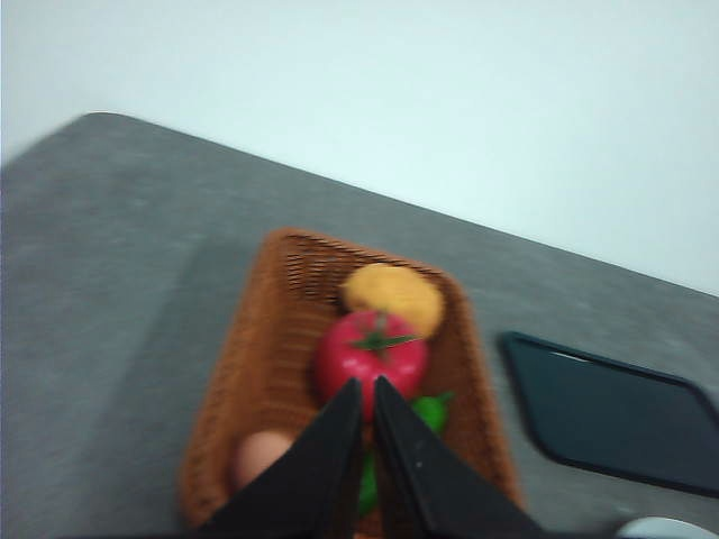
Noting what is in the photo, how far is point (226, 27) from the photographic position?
2.110 feet

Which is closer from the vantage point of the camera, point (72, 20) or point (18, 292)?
point (18, 292)

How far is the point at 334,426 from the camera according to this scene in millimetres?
97

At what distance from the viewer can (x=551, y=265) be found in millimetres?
774

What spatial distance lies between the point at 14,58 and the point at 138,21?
0.171m

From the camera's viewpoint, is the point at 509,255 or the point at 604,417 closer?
the point at 604,417

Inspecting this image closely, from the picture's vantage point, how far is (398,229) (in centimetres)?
70.2

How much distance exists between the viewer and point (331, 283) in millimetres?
487

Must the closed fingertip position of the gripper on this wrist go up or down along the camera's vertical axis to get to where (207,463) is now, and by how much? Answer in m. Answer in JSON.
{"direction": "down", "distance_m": 0.069}

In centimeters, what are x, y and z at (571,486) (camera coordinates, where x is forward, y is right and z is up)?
(41.8, 16.6, -17.7)

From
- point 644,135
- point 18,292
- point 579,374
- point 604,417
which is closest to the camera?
point 18,292

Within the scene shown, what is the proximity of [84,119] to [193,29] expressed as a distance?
0.593ft

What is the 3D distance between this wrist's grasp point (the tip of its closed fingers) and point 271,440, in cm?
19.9

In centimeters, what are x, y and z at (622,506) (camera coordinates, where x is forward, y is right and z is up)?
(41.9, 20.8, -19.4)

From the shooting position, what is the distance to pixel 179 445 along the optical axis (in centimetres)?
33.0

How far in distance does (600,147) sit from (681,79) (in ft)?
0.423

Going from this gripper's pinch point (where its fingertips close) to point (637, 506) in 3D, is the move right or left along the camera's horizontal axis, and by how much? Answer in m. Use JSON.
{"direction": "right", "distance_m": 0.222}

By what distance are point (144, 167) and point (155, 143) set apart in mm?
76

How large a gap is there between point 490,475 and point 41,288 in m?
0.360

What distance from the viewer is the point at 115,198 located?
533mm

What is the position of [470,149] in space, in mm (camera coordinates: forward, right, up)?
(742, 148, 175)

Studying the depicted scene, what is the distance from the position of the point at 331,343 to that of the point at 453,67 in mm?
470

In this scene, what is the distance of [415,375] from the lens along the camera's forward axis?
1.193 ft

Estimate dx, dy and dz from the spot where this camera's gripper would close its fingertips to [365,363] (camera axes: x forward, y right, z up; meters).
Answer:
(0.225, -0.003, -0.034)

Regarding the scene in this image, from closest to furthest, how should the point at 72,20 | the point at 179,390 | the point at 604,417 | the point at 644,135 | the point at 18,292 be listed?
the point at 179,390 < the point at 18,292 < the point at 604,417 < the point at 72,20 < the point at 644,135

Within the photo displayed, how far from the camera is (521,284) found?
68.6 centimetres

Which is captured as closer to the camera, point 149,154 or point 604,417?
point 604,417
